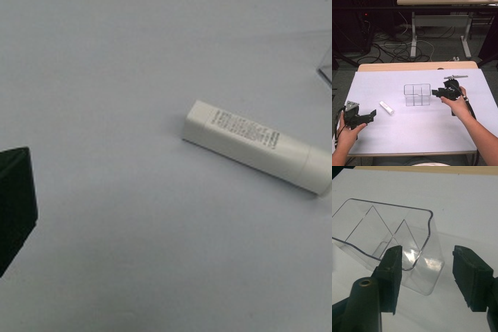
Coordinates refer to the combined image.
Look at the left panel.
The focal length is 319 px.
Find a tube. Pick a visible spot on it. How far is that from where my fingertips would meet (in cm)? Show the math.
Where the fingertips would meet: at (195, 162), depth ~ 11.2 cm
Tube: at (262, 147), depth ~ 17.8 cm
Ahead = object depth - fingertip depth = 17.8 - 11.2 = 6.6 cm
Right of the fingertips ~ 4.4 cm
Down from the fingertips ~ -0.7 cm
Total distance = sqrt(ahead**2 + right**2 + down**2) = sqrt(6.6**2 + 4.4**2 + (-0.7)**2) = 8.0 cm
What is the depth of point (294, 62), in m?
0.26
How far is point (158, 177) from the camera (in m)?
0.18
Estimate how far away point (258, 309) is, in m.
0.15
